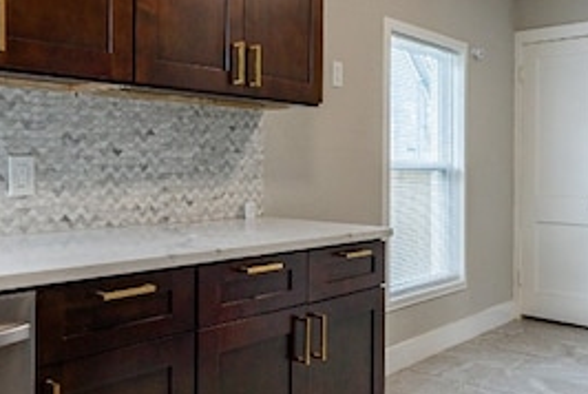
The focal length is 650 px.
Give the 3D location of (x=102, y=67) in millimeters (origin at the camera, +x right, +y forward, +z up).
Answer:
(-571, 1910, 386)

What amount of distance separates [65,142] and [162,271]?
746 millimetres

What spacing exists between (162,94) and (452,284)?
273 cm

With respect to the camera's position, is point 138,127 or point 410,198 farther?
point 410,198

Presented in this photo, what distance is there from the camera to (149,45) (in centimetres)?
203

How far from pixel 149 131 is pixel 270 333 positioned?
36.5 inches

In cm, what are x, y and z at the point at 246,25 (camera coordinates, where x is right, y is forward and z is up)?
(-18, 236, 63)

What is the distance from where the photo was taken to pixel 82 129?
7.43 feet

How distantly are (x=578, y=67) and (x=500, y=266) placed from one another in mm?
1576

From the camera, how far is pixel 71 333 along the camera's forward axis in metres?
1.53

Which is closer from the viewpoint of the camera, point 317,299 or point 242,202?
point 317,299

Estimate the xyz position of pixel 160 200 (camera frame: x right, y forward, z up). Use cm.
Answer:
(-53, 254, -1)

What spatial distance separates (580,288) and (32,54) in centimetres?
433

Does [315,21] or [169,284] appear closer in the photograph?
[169,284]

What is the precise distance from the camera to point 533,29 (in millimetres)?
5004

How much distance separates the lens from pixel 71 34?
183 cm

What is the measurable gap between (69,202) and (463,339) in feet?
10.2

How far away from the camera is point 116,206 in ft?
7.80

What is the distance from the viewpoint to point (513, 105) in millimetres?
5094

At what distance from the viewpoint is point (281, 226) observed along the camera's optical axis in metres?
2.56

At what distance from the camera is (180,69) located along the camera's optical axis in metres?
2.13

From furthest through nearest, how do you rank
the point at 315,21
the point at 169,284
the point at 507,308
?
the point at 507,308 → the point at 315,21 → the point at 169,284

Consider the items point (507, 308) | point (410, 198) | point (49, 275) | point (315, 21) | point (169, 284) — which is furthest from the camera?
point (507, 308)
